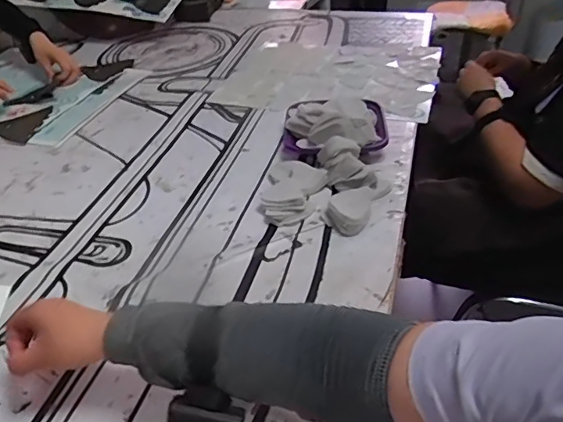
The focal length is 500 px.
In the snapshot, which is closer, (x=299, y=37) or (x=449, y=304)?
(x=449, y=304)

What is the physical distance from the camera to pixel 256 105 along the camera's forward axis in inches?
39.61

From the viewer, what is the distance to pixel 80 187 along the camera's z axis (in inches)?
33.40

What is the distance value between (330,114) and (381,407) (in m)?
0.527

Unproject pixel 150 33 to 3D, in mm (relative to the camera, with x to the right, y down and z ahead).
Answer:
(-356, -482, 1366)

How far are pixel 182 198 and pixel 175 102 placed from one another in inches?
12.77

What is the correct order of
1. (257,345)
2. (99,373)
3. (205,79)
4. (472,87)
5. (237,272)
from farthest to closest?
(205,79) → (472,87) → (237,272) → (99,373) → (257,345)

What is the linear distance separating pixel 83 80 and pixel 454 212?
0.867m

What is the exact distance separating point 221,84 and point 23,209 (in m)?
0.491

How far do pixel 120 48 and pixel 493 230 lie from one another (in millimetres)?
979

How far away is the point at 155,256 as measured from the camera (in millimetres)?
711

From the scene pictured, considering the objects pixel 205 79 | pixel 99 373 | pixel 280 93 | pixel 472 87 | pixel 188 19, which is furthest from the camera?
pixel 188 19

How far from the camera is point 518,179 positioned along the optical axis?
2.944 ft

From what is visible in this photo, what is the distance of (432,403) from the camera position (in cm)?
34.4

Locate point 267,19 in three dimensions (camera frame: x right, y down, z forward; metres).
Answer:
(-0.035, -0.491, 1.285)

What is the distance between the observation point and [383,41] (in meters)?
1.128

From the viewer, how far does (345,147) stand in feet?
2.594

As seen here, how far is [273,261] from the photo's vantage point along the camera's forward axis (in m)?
0.690

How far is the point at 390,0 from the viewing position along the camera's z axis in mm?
1663

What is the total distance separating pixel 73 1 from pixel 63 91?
1.186ft

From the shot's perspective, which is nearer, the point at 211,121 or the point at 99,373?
the point at 99,373

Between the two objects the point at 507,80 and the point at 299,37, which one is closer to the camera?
the point at 507,80

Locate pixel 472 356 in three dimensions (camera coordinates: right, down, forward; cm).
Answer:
(12.4, 9.4, 32.5)
